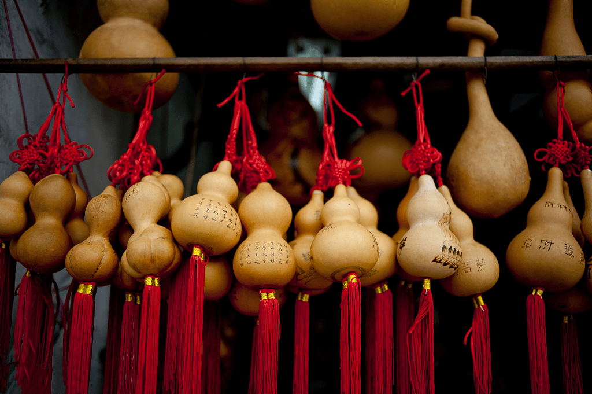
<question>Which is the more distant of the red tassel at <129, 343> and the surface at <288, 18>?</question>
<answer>The surface at <288, 18> is the farther one.</answer>
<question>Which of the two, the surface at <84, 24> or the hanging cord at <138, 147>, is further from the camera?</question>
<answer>The surface at <84, 24>, it's more distant.</answer>
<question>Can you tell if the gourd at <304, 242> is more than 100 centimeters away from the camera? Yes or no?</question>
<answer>No.</answer>
